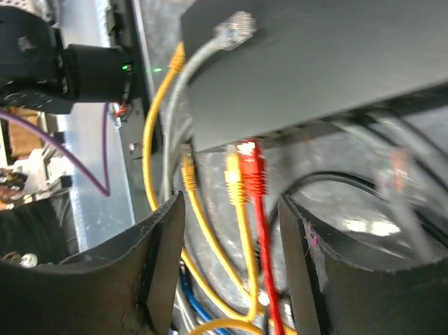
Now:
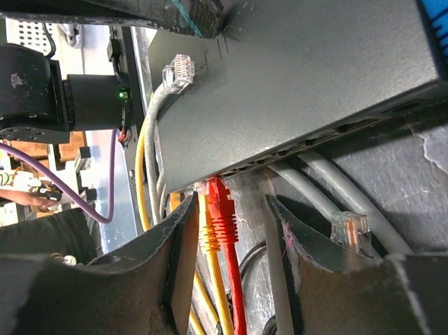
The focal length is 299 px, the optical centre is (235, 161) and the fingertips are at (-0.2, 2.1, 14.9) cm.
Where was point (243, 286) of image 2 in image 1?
[271, 232]
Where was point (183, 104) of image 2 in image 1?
[228, 63]
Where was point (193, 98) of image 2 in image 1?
[242, 56]
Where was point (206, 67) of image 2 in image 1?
[263, 26]
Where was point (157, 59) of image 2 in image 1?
[198, 22]
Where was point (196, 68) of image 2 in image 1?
[256, 25]
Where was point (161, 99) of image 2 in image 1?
[206, 56]
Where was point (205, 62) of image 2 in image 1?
[261, 21]
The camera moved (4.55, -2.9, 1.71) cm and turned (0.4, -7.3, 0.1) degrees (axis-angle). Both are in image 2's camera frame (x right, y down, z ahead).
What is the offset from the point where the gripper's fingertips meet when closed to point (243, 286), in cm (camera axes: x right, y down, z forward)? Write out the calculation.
Same point in image 1: (271, 232)
Lens distortion: small
With the camera's turn undone = (271, 232) rotated by (-0.4, 7.3, -0.1) degrees = (311, 236)
Parallax in x = 311 - 243 = 68 px
Pixels from centre = 311 - 235 = 76 px
Depth = (focal length · move right - pixels from centre · move ahead) / parallax = (299 · 4.55 - 76 · 1.71) / 68 = (1360.45 - 129.96) / 68 = 1230.49 / 68 = 18.1 cm
Right of the camera = (x - centre x) · depth / focal length = (243 - 235) · 18.1 / 299 = 0.5 cm
Down from the camera = (y - centre y) · depth / focal length = (286 - 161) · 18.1 / 299 = 7.6 cm
From the fingertips = (right, down, depth) - fingertips = (0.5, 7.6, 18.1) - (-0.2, 2.1, 14.9) = (0.7, 5.5, 3.2) cm
Between the fingers? no
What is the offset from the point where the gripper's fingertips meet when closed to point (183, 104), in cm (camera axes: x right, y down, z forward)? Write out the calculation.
Same point in image 1: (228, 63)
Lens distortion: small
With the camera's turn undone = (228, 63) rotated by (-0.4, 7.3, -0.1) degrees = (266, 65)
Parallax in x = 266 - 183 = 83 px
Pixels from centre = 266 - 235 = 31 px
Depth = (focal length · move right - pixels from centre · move ahead) / parallax = (299 · 4.55 - 31 · 1.71) / 83 = (1360.45 - 53.01) / 83 = 1307.44 / 83 = 15.8 cm
Right of the camera = (x - centre x) · depth / focal length = (183 - 235) · 15.8 / 299 = -2.7 cm
Down from the camera = (y - centre y) · depth / focal length = (104 - 161) · 15.8 / 299 = -3.0 cm
From the fingertips = (right, down, depth) - fingertips = (-2.7, -3.0, 15.8) - (-0.2, 2.1, 14.9) = (-2.5, -5.1, 0.9) cm
Between the fingers? no
